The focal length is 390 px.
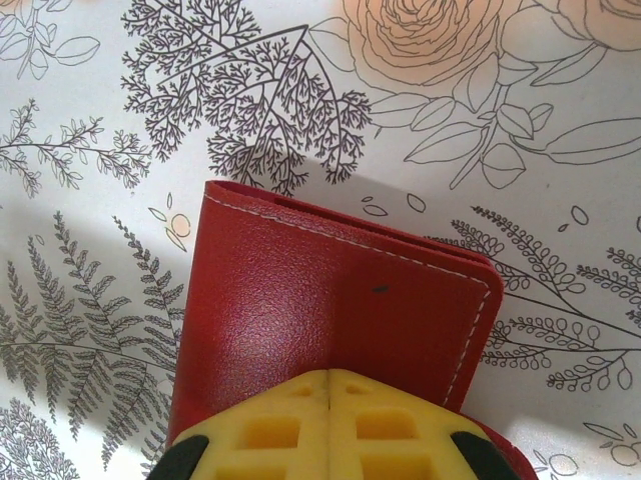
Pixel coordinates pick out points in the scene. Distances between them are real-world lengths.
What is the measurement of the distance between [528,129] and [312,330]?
0.07 metres

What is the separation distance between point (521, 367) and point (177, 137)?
0.368 ft

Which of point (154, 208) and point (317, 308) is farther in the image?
point (154, 208)

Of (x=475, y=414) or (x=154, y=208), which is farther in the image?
(x=154, y=208)

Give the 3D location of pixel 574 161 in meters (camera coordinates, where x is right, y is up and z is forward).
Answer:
(0.053, 0.017, 0.082)

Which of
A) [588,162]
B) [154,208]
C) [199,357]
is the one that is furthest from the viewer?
[154,208]

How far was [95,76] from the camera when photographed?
0.12 metres

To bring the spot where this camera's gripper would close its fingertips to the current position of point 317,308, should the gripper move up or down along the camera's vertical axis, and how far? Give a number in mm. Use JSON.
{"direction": "up", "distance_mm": 20}

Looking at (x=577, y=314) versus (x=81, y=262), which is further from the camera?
(x=81, y=262)

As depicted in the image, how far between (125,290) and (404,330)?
0.10m

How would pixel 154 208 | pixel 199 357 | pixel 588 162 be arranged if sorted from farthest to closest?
pixel 154 208, pixel 199 357, pixel 588 162

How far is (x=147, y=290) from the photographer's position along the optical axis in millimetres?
131

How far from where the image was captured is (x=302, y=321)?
0.302ft

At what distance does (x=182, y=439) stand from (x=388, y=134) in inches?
3.02

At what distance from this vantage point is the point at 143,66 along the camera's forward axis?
11.8 centimetres

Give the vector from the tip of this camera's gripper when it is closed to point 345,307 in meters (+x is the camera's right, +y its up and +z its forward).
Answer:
(0.004, 0.020, -0.005)

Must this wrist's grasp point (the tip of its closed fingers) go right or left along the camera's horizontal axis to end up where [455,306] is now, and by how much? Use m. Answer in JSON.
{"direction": "right", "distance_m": 0.026}

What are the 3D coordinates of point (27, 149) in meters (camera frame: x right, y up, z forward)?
(-0.109, 0.033, 0.142)

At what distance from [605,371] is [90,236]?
156 mm

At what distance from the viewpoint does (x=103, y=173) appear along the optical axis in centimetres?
13.0

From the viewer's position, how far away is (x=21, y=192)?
0.15 m

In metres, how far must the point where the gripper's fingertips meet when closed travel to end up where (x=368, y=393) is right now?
0.02

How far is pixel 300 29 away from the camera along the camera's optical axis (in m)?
0.10

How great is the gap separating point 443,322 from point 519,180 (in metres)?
0.04

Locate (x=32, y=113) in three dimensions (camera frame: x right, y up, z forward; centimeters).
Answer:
(-10.4, 4.5, 13.8)

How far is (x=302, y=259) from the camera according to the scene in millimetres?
89

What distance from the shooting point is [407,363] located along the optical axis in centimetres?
8.7
